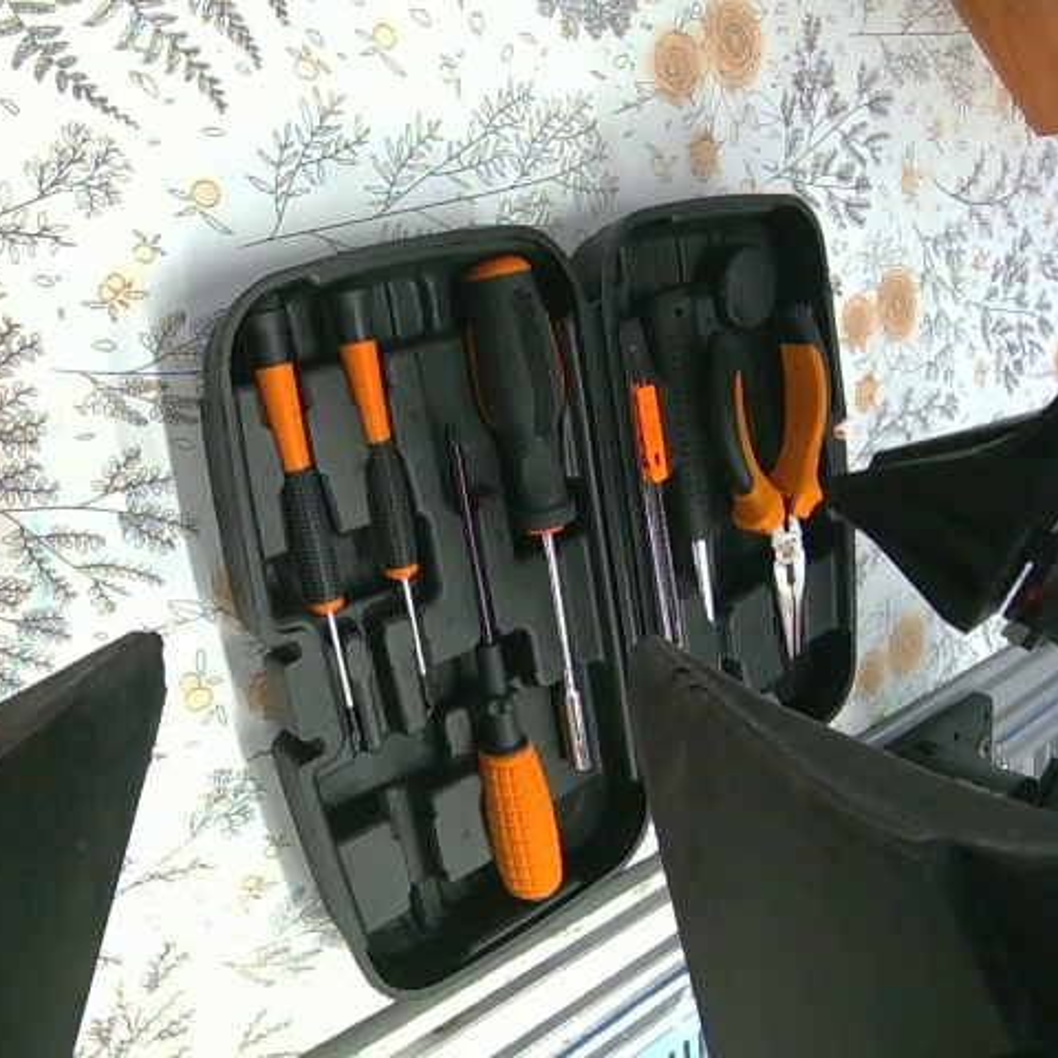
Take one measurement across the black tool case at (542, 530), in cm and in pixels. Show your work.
Real size ~ 25.0 cm
Edges: (497, 227), (595, 883)
Size in pixels = sqrt((595 - 497)**2 + (883 - 227)**2) = 663 px
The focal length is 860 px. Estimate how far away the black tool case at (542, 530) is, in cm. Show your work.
Depth = focal length * real size / size in pixels = 860 * 25.0 / 663 = 32.4 cm
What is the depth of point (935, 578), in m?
0.309
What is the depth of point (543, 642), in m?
0.322
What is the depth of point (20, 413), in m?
0.239
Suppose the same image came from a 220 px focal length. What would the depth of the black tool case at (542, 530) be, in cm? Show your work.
Depth = focal length * real size / size in pixels = 220 * 25.0 / 663 = 8.3 cm
